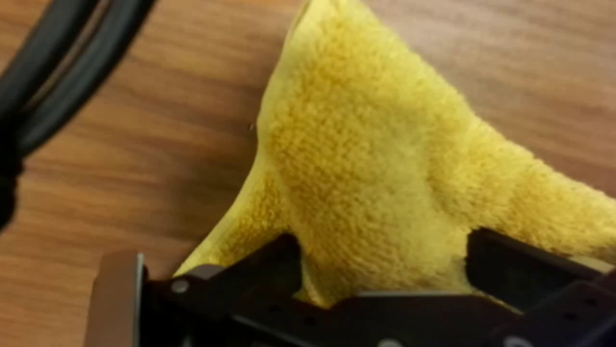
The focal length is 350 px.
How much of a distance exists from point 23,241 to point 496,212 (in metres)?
0.194

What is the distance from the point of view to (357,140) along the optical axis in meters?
0.128

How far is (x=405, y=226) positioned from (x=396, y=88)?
50mm

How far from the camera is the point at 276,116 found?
0.131 metres

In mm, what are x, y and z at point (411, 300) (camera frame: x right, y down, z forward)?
(26, 32, 91)

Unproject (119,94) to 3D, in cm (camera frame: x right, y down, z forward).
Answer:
(-7.6, -3.2, 14.1)

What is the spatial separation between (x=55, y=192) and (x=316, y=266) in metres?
0.112

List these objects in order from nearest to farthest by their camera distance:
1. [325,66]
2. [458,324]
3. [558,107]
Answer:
[458,324] → [325,66] → [558,107]

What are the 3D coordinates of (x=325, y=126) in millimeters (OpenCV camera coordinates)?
(6, -18, 128)

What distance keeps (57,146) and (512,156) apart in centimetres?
18.0

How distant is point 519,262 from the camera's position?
11.5 centimetres

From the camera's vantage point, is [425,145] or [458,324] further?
[425,145]

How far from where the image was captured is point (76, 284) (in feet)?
0.516

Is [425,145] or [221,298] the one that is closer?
[221,298]

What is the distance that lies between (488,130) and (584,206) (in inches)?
1.66

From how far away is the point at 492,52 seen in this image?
142mm

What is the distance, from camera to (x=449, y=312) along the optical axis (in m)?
0.086

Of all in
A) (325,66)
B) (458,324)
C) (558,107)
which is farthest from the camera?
(558,107)

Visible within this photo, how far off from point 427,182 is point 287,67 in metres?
0.068

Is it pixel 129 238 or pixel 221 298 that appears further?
pixel 129 238

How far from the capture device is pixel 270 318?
0.080 m

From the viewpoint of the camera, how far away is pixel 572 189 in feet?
0.422

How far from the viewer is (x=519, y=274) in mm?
115
